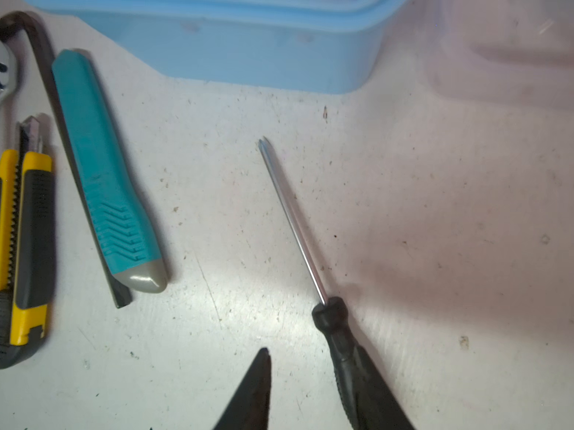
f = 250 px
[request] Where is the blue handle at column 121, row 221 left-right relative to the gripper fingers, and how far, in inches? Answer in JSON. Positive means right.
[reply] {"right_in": -4.5}
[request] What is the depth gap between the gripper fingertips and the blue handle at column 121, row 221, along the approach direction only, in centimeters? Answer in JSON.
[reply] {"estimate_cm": 7.7}
